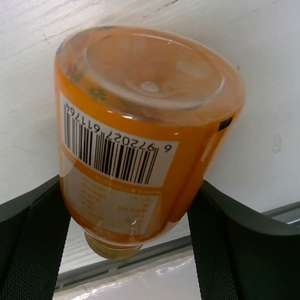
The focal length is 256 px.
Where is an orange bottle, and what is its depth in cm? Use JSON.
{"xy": [141, 138], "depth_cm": 8.0}
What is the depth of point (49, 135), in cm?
14.6
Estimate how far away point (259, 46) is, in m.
0.126
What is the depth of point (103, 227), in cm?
10.8
